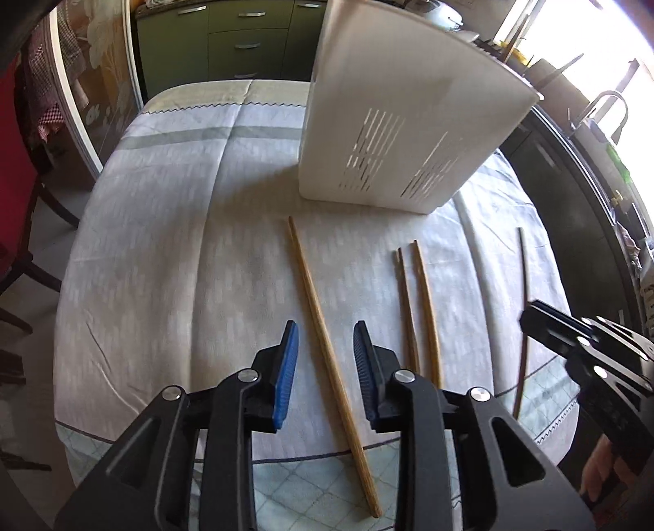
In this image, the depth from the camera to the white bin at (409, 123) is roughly 127 mm.
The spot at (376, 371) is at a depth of 81 mm.
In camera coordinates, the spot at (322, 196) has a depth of 199 mm.
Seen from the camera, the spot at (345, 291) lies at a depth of 177 mm.
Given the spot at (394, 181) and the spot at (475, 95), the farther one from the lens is the spot at (394, 181).
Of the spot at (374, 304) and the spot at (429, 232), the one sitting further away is the spot at (429, 232).
